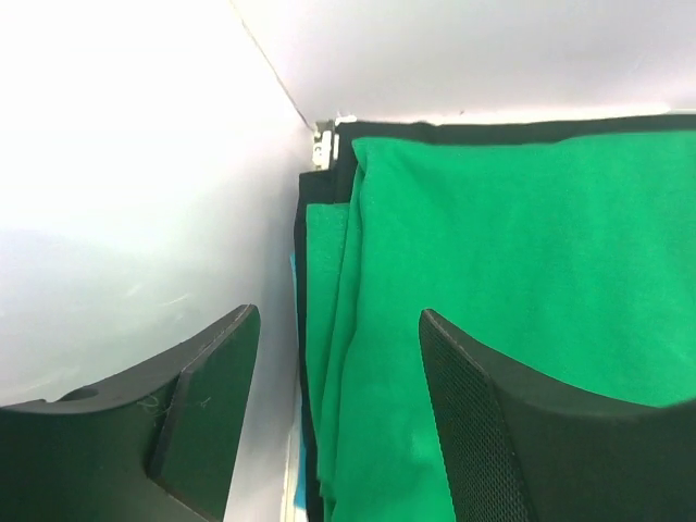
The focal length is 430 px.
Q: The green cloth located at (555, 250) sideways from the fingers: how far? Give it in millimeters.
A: Roughly 101 mm to the right.
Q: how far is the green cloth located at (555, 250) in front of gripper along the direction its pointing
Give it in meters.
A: About 0.050 m along the axis.
